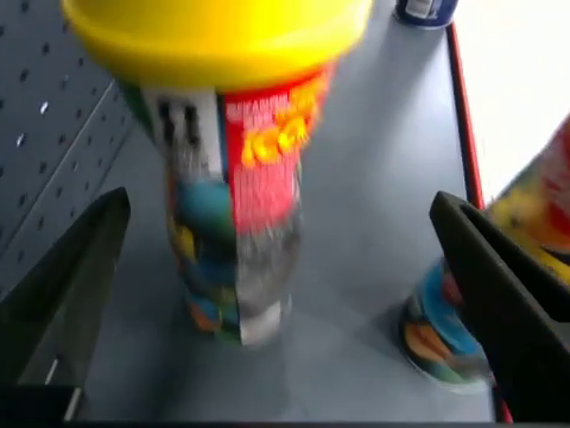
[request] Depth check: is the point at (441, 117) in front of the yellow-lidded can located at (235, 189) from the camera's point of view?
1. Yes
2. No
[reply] 2
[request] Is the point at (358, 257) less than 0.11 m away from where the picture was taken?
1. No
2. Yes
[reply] 1
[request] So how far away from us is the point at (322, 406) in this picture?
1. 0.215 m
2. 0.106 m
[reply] 1
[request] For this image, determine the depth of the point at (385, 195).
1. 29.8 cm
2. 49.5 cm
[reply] 1
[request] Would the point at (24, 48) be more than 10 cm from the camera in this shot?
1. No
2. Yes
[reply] 2
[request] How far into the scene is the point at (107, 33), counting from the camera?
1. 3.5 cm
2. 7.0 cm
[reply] 2
